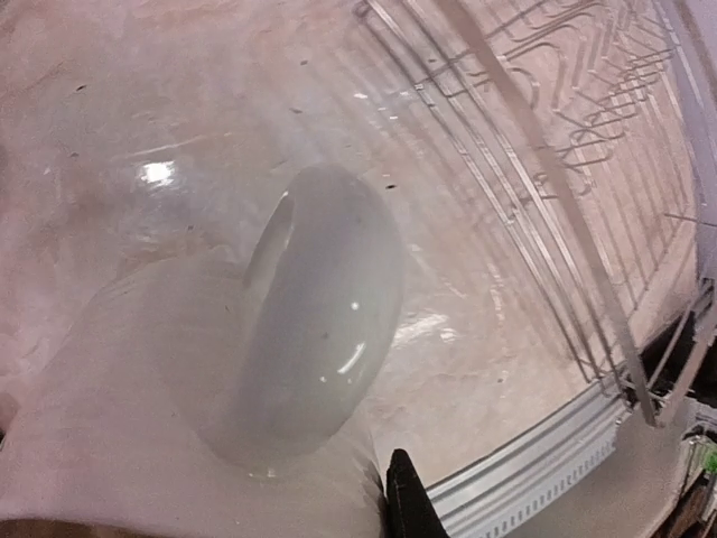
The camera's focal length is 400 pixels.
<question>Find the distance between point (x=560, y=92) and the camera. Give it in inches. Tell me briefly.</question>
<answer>Somewhere near 11.8 in.</answer>
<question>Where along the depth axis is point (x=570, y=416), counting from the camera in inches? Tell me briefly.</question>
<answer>13.9 in from the camera.</answer>
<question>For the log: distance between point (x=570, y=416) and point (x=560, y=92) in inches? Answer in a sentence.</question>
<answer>My estimate is 12.5 in.</answer>
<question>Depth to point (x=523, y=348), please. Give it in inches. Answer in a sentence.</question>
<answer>Its depth is about 12.2 in.</answer>
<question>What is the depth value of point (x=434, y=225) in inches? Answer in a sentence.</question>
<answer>It's 10.4 in away.</answer>
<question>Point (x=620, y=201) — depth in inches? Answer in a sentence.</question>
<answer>Point (x=620, y=201) sits about 13.7 in away.</answer>
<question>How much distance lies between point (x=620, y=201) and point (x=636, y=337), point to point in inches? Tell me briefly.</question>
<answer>6.8 in or so.</answer>
